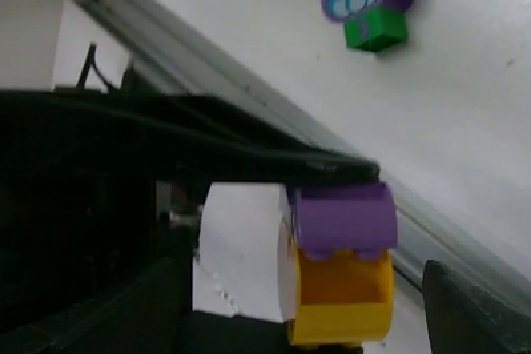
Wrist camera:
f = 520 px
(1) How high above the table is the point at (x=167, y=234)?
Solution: It's 213 mm up.
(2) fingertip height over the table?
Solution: The tips are 220 mm up.
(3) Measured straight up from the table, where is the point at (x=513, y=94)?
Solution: Its height is 0 mm.
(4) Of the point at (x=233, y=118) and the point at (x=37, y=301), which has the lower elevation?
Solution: The point at (x=233, y=118) is lower.
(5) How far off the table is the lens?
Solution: It's 324 mm up.
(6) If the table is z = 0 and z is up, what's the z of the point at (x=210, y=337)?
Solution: Its height is 213 mm.
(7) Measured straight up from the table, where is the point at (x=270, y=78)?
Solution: It's 0 mm up.
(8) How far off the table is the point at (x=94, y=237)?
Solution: It's 249 mm up.
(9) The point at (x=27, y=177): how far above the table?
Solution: Its height is 276 mm.
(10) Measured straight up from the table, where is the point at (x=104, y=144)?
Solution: Its height is 257 mm.
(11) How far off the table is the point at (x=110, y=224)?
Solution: It's 241 mm up.
